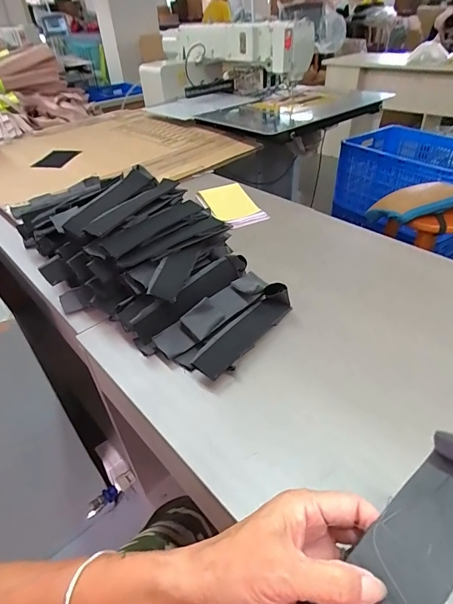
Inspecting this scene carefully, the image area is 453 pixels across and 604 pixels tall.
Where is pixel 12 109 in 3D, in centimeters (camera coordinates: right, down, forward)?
(-93.8, -84.0, 160.1)

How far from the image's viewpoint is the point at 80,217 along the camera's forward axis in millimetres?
583

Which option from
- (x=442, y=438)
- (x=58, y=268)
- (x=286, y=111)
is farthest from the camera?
(x=286, y=111)

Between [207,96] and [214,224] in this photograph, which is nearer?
[214,224]

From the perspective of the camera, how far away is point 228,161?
1.12 metres

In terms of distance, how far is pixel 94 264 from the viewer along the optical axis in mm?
559

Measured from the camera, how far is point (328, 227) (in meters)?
0.77

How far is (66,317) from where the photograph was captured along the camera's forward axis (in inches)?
23.83

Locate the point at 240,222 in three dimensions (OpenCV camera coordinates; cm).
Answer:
(3.2, -18.1, 83.1)

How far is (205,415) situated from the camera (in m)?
0.48

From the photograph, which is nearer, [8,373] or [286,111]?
[8,373]

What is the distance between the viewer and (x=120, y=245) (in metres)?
0.56

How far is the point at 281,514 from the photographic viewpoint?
0.23 m

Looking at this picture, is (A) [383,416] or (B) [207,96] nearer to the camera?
(A) [383,416]

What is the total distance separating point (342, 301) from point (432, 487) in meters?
0.43

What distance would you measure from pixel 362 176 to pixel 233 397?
1548 mm

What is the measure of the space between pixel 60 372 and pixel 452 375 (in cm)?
102.0

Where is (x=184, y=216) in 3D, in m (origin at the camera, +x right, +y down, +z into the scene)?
(-0.071, -0.143, 0.611)

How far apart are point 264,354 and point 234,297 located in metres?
0.10

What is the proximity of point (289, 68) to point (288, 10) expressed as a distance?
0.26 metres

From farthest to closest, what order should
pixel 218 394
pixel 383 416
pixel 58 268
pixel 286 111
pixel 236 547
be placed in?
pixel 286 111, pixel 58 268, pixel 383 416, pixel 218 394, pixel 236 547

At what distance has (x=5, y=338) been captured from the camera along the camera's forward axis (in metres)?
0.63

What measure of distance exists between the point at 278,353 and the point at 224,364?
0.10 m
